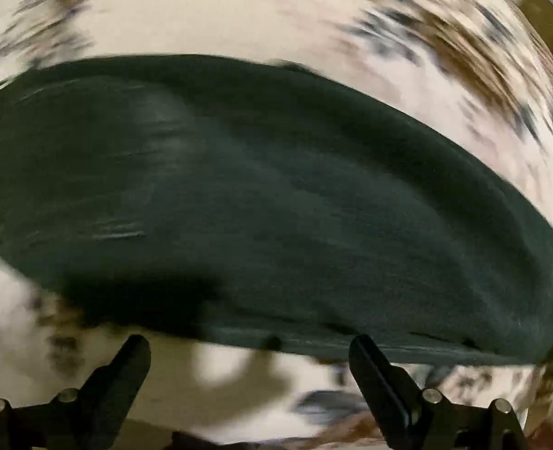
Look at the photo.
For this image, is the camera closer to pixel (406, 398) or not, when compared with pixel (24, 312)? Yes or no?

yes

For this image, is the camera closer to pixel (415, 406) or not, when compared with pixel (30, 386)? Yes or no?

yes

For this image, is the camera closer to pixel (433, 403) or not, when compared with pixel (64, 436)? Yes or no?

no

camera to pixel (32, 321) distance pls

11.4 centimetres

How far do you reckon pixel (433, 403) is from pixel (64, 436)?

10.0 centimetres

